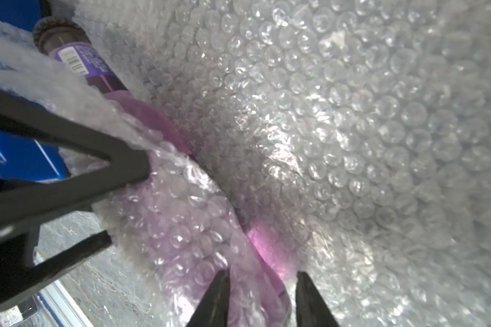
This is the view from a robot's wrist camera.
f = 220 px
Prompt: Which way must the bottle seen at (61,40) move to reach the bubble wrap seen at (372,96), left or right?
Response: right

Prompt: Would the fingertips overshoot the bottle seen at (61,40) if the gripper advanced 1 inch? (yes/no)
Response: no

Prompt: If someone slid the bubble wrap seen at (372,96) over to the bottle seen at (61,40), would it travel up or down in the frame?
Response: up

